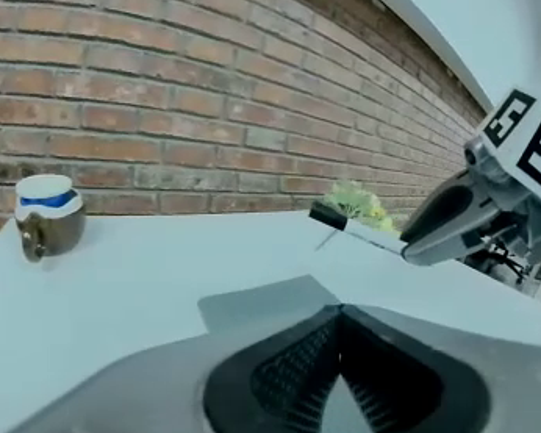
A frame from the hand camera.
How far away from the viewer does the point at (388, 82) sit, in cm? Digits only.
69.9
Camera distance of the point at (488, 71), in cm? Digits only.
76.8
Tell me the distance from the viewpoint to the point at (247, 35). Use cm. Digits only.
48.0
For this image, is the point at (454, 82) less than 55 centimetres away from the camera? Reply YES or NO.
NO
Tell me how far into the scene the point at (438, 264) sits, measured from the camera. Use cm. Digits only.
40.7
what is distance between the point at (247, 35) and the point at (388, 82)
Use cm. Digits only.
53.8
